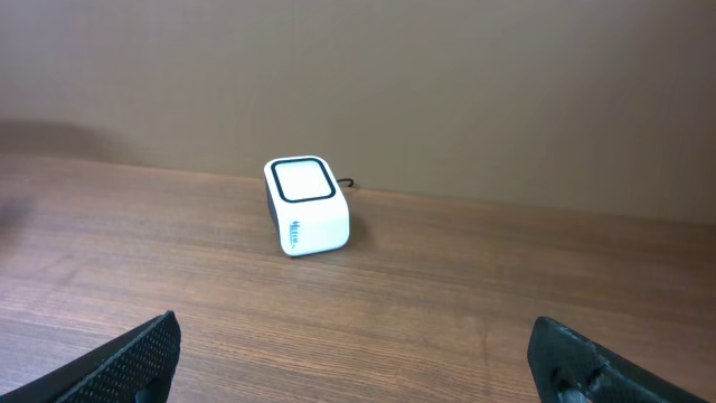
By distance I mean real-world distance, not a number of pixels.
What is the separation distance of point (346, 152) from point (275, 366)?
0.391 metres

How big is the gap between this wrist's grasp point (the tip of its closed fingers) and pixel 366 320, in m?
0.276

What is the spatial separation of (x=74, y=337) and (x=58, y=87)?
0.556 m

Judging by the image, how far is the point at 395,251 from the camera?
47.2 centimetres

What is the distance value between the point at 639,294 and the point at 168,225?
59.7 cm

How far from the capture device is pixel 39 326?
333 millimetres

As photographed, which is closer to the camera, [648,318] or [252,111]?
[648,318]

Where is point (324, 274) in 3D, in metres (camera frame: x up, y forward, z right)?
(-0.086, 0.422, -0.034)

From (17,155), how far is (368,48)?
2.433 ft

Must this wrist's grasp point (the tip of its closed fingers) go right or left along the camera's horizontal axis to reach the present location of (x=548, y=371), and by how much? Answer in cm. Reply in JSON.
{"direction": "right", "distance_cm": 4.6}

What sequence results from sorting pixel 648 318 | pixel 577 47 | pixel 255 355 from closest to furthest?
1. pixel 255 355
2. pixel 648 318
3. pixel 577 47

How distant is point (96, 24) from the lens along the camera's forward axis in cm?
59.5

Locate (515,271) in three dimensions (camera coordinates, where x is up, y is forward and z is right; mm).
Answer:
(-86, 440, 196)

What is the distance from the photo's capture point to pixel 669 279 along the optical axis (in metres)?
0.439

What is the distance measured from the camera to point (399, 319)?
14.21 inches

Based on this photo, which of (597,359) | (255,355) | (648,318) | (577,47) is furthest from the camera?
(577,47)

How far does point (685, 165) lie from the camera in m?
0.537

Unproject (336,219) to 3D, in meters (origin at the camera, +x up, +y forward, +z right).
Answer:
(-0.024, 0.453, -0.023)

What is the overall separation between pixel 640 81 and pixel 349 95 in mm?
412

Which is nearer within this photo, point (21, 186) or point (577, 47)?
point (577, 47)

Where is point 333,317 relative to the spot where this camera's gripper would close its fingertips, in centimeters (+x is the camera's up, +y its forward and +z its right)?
(-8.1, 26.6, -2.0)

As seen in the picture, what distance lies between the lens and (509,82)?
1.733ft

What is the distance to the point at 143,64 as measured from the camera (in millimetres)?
612

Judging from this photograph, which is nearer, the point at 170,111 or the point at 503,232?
the point at 503,232

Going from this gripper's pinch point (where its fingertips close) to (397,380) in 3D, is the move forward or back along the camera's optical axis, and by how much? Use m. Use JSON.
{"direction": "forward", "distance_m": 0.203}

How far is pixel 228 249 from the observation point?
0.459 meters

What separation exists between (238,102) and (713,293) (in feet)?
2.287
